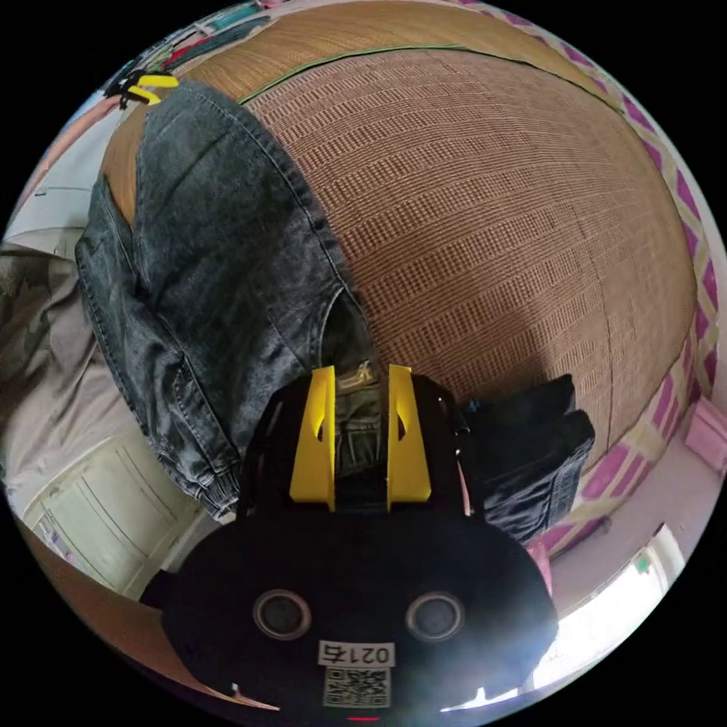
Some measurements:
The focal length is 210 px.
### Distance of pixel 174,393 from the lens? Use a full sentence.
Measured from the camera, pixel 174,393 is 8.1 in away.

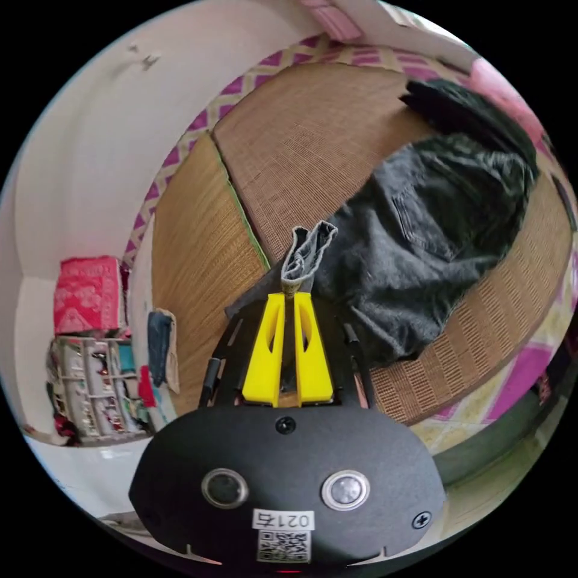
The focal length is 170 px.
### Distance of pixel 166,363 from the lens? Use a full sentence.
Measured from the camera, pixel 166,363 is 24.9 in away.

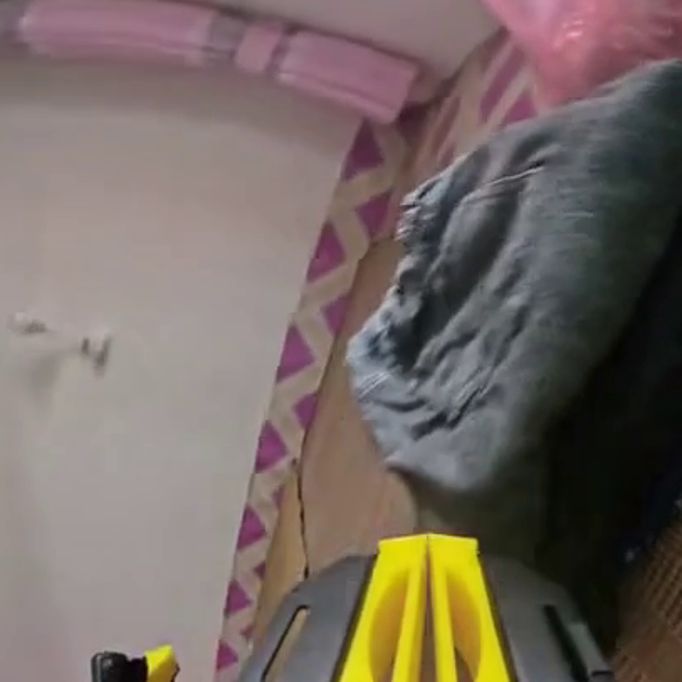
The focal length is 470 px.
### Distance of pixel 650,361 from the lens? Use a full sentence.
Measured from the camera, pixel 650,361 is 7.6 in away.

